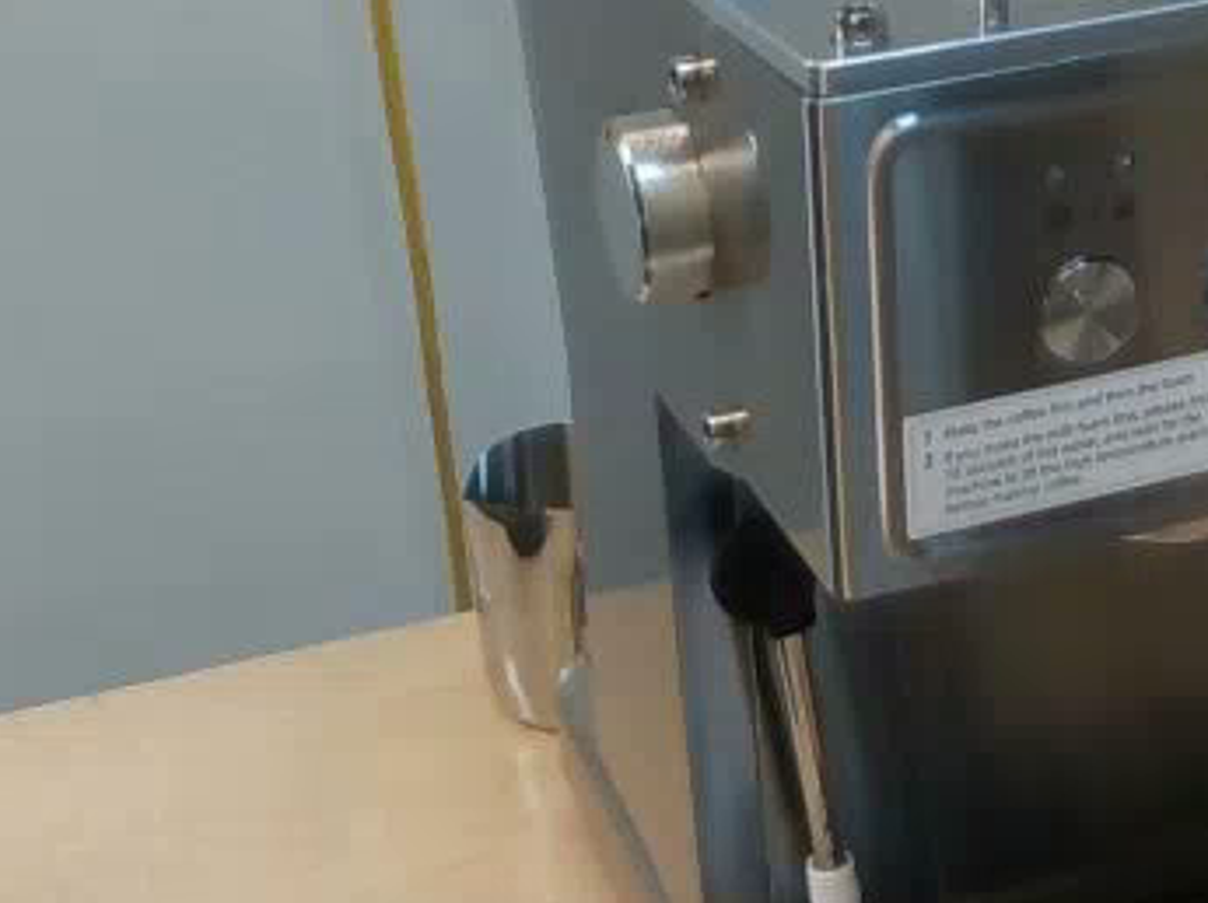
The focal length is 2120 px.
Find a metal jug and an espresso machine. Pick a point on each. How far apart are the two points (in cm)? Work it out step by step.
Metal jug: at (523, 572), depth ≈ 74.5 cm
Espresso machine: at (1171, 271), depth ≈ 37.6 cm
Gap in the image plane ≈ 15.9 cm
Depth gap = 74.5 - 37.6 = 36.9 cm
Distance = √(gap in the image plane² + depth gap²) = √(15.9² + 36.9²) = 40.2 cm
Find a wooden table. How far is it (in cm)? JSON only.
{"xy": [225, 831], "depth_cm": 73.3}
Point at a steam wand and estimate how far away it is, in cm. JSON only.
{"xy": [796, 743], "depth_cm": 52.3}
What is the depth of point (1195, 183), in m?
0.369
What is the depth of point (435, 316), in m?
1.162
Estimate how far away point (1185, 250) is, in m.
0.375
